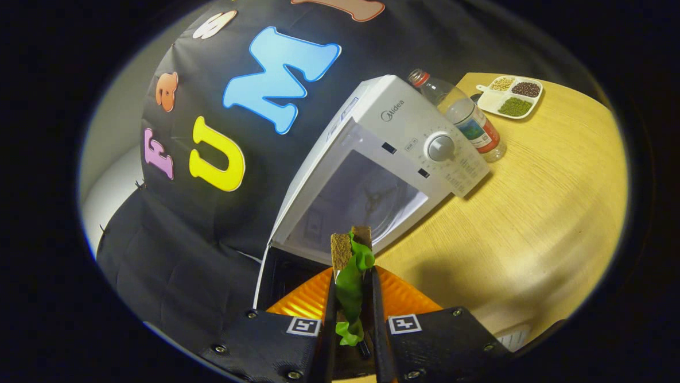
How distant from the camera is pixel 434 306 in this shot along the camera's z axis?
73 mm

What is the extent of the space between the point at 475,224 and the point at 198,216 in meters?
1.14

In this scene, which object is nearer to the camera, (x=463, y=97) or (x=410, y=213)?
(x=463, y=97)

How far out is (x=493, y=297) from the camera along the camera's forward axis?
0.14m

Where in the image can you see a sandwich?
[349, 268]

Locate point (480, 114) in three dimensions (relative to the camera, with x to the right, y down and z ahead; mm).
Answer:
(195, -128, 190)

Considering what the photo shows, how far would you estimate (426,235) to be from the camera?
31.3cm

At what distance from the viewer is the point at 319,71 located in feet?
1.39

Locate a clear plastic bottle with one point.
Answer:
(467, 119)

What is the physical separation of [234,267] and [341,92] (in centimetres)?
108.4

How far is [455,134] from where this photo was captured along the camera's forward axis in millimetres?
192

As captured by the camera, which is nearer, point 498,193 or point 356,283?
point 356,283

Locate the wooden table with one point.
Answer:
(533, 222)

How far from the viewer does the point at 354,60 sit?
397mm

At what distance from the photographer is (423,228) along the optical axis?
32.5cm

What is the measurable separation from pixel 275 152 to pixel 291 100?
20.7 centimetres

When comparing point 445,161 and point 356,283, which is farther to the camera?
point 445,161

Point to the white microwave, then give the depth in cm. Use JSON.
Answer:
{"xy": [407, 124], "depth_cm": 18.8}

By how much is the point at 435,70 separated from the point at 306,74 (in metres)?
0.38

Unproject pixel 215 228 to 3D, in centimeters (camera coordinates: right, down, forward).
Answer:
(-68.6, 22.2, 84.7)

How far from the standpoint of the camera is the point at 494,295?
0.464 feet
